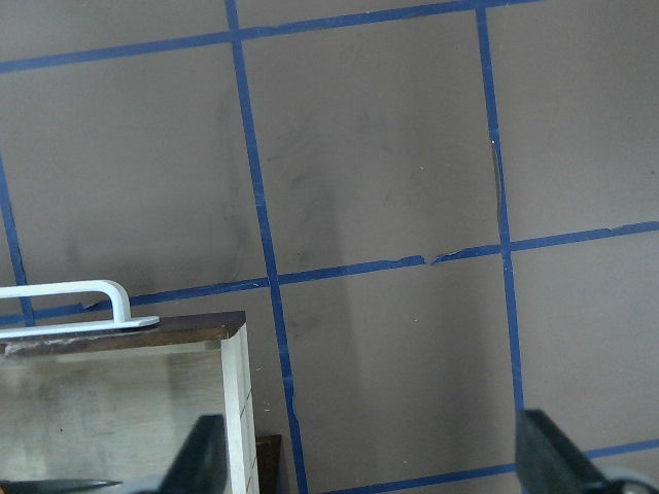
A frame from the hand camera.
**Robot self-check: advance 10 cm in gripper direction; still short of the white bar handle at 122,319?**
Yes.

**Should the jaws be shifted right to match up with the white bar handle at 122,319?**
No.

